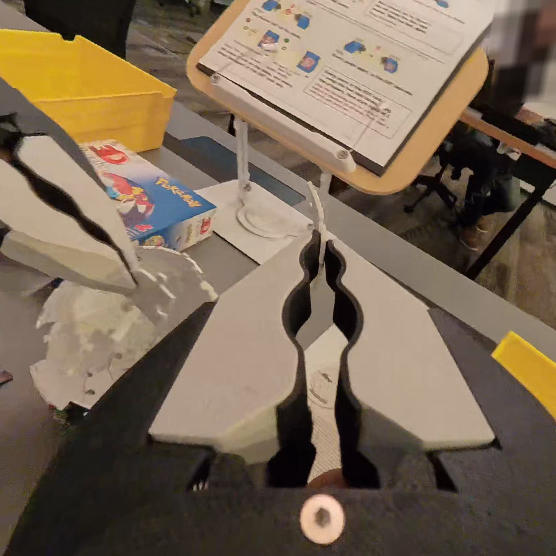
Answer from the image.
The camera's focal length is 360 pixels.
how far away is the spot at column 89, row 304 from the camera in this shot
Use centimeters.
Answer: Roughly 25.4 centimeters.
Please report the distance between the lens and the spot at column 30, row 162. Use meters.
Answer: About 0.189 meters.
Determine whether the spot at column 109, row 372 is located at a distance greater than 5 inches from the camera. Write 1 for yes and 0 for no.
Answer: 1
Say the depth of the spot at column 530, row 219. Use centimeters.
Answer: Estimated at 325.9 centimeters.
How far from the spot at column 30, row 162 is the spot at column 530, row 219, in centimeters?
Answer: It comes to 407.3 centimeters.
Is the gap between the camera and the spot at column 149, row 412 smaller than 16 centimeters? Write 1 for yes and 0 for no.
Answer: 1
